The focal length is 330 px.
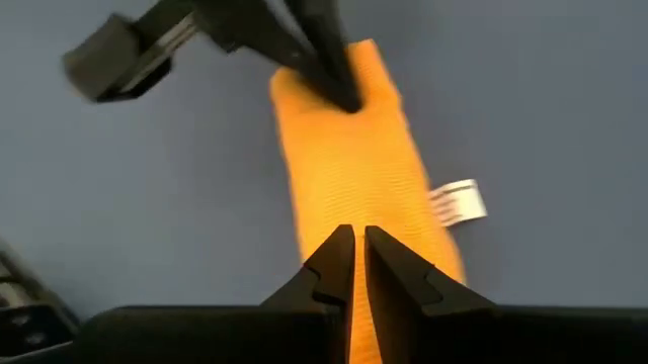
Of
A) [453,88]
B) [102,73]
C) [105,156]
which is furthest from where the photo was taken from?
[105,156]

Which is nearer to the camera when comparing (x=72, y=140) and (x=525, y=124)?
(x=525, y=124)

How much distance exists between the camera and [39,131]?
29.2 cm

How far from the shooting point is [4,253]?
26.4 cm

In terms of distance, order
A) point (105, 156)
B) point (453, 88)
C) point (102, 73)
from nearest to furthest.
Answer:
point (102, 73) < point (453, 88) < point (105, 156)

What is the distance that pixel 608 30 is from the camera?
169 mm

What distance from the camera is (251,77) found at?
0.776 feet

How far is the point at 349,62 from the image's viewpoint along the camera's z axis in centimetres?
16.4

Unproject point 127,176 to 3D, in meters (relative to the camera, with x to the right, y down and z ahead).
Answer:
(-0.151, -0.005, 0.247)

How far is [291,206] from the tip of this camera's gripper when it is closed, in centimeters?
9.8

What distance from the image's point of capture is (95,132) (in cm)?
27.0

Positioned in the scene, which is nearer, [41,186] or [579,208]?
[579,208]

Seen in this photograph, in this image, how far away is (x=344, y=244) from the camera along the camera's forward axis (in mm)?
88

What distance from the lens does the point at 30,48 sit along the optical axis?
33.0 cm

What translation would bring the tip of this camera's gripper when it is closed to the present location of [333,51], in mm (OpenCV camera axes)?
(-7, -83, 49)

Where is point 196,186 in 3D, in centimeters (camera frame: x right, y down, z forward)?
(-8.9, 0.2, 22.7)

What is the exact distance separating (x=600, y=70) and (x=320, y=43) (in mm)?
143

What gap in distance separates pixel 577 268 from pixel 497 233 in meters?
0.036

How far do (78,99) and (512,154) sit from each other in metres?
0.343

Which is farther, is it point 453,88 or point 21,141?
point 21,141

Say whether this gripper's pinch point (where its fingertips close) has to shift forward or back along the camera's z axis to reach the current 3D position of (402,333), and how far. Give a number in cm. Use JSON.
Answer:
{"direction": "back", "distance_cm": 4.4}

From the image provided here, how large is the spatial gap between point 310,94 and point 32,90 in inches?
12.14

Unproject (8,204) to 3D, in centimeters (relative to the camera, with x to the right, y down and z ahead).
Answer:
(-27.2, 1.8, 27.9)

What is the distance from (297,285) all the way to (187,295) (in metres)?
0.171

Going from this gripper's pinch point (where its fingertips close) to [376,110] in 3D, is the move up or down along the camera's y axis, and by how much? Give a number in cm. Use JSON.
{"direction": "up", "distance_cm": 5.6}

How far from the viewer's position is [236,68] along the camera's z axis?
0.797 ft

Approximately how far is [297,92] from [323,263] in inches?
4.77
